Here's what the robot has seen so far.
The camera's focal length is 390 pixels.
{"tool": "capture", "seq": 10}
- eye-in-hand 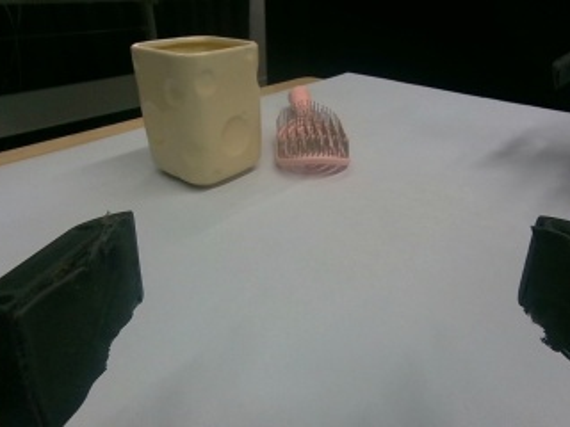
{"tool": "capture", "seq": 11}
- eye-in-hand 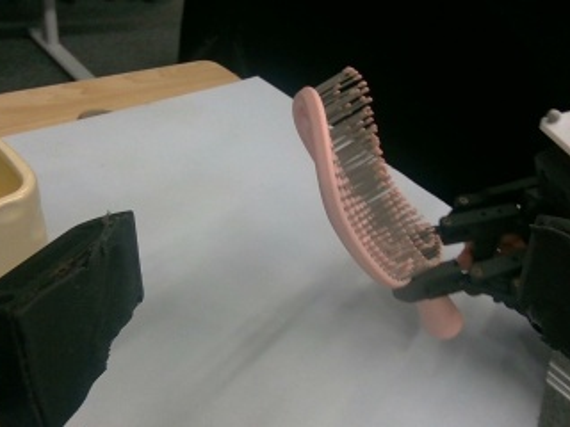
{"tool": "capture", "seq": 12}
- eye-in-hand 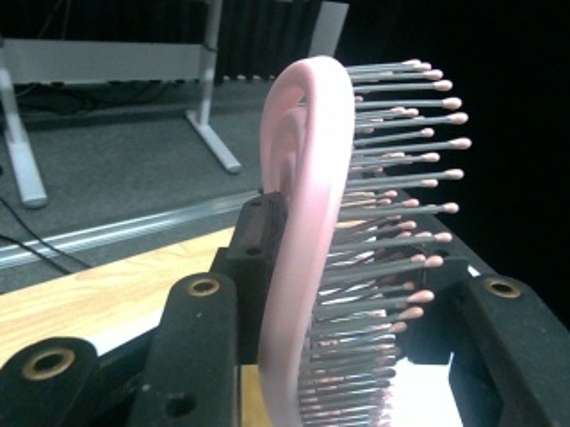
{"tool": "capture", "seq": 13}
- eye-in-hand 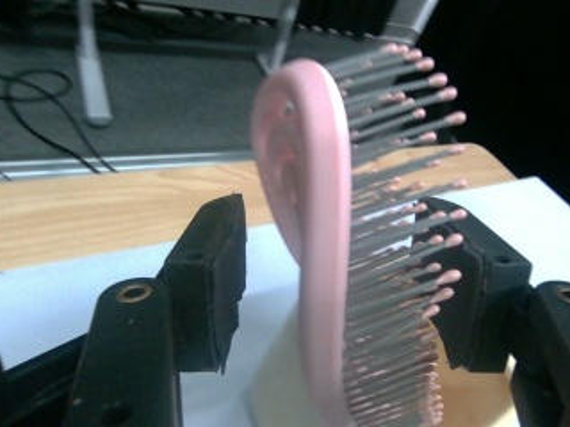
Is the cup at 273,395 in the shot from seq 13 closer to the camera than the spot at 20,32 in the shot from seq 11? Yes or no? yes
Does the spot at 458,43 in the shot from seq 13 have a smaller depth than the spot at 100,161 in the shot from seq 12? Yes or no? yes
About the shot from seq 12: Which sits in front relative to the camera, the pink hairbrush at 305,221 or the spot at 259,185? the pink hairbrush at 305,221
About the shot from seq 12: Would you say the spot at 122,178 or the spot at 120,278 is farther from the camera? the spot at 122,178
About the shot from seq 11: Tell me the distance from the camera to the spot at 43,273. 64 millimetres
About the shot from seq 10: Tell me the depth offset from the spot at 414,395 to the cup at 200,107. 124 millimetres
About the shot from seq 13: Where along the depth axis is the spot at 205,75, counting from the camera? 1601 millimetres
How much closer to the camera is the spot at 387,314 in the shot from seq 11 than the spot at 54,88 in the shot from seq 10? 1207 millimetres
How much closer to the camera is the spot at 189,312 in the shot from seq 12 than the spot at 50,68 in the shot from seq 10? 1468 millimetres
